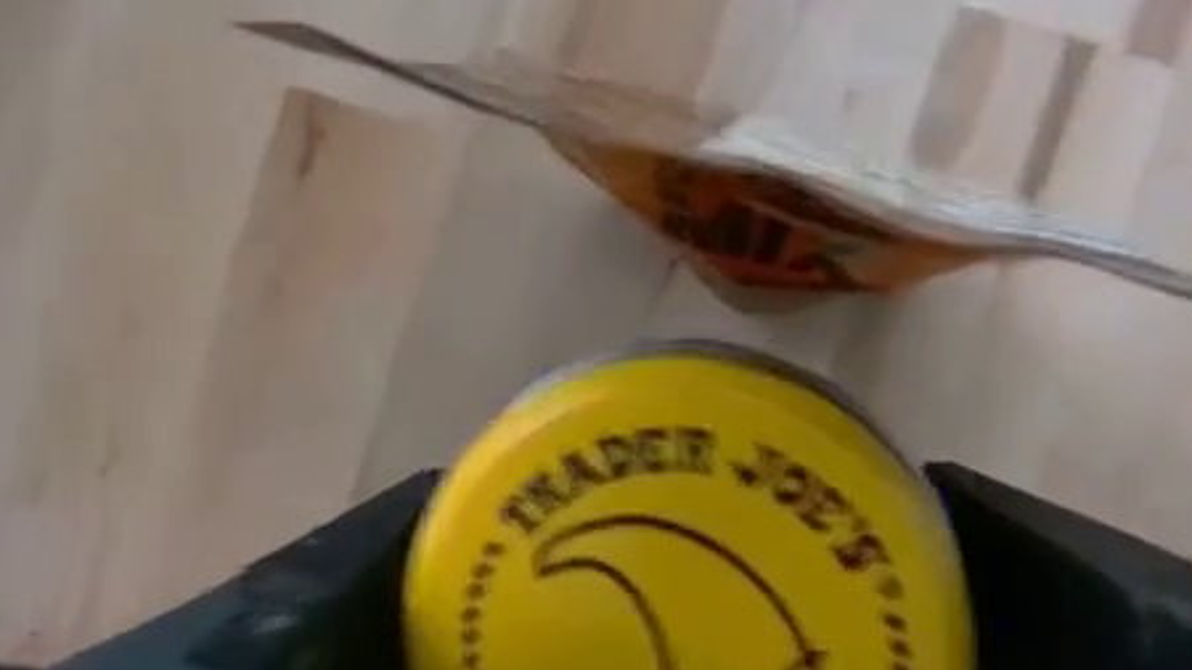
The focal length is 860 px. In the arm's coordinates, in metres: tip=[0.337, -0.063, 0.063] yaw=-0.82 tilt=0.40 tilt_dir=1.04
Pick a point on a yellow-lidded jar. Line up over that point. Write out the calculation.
Yellow-lidded jar: pixel (687, 597)
Where the gripper would land: (678, 507)
Error right in the picture: about 0.001 m
Error up in the picture: about -0.001 m
Picture right, in the arm's axes = (cos(yaw), sin(yaw)) = (cos(-0.82), sin(-0.82)) = (0.682, -0.731)
Picture up, in the arm's axes = (-sin(yaw), cos(yaw)) = (0.731, 0.682)
Move = error right * picture right + error up * picture up = 0.001 * (0.682, -0.731) + (-0.001) * (0.731, 0.682) = (0.000, -0.001) m
New position = tip + move = (0.337, -0.063) + (0.000, -0.001) = (0.337, -0.064) m
Length of the move = sqrt(0.000^2 + (-0.001)^2) = 0.001 m
Already lined up (within 0.02 m)? 0.001 < 0.02, so yes
